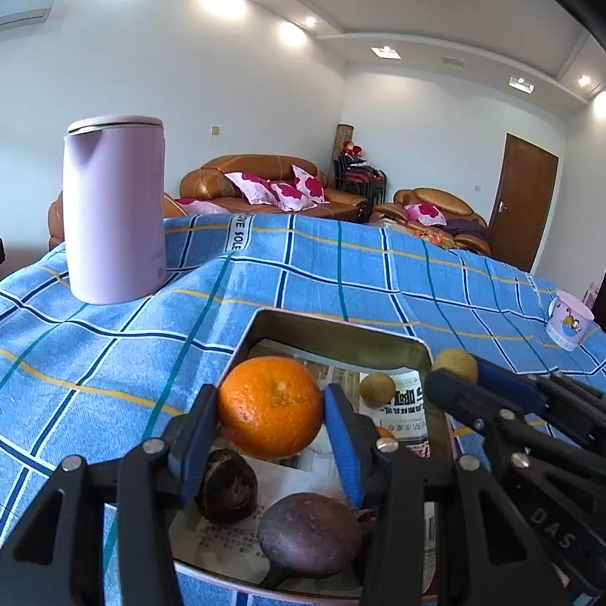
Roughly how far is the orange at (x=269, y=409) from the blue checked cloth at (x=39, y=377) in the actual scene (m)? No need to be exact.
Roughly 0.22m in a straight line.

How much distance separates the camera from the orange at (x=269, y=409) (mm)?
I'd say 102mm.

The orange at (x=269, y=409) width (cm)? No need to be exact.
4cm or so.

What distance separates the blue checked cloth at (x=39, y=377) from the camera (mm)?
About 184mm.

